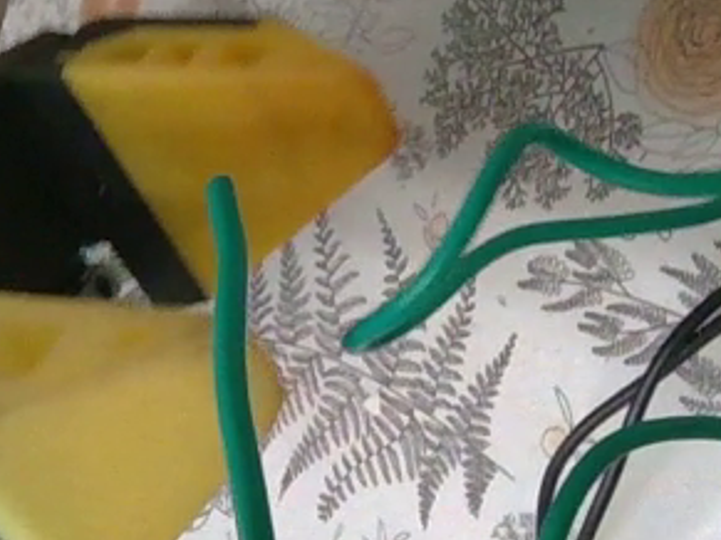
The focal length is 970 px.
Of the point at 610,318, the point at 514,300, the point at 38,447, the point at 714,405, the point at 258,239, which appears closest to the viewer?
the point at 38,447

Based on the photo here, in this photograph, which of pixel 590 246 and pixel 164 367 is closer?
pixel 164 367

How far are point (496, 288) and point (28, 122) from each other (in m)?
0.136

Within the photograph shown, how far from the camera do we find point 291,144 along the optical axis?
0.568 ft

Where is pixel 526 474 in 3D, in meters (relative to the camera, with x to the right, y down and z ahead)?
(0.042, 0.052, 0.253)

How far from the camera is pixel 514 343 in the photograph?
0.856 ft

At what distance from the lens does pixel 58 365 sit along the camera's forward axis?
0.109m

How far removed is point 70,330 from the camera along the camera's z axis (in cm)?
11.4

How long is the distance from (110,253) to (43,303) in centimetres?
8.6

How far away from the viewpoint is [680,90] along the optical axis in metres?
0.235

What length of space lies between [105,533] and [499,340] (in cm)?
16.9

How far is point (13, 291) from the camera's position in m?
0.180

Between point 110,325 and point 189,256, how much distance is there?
0.269 feet

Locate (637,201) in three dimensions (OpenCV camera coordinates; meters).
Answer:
(0.065, -0.016, 0.239)

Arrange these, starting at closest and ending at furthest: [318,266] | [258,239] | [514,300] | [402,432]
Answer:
[258,239], [514,300], [402,432], [318,266]

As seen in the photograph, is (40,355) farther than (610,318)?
No

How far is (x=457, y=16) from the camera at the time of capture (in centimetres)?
29.4

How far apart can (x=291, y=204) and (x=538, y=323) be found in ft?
0.325

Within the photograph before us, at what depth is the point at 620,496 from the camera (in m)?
0.232

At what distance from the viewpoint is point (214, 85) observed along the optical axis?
0.556ft

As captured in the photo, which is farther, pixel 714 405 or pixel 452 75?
pixel 452 75

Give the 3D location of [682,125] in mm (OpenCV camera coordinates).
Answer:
(74, -33, 233)
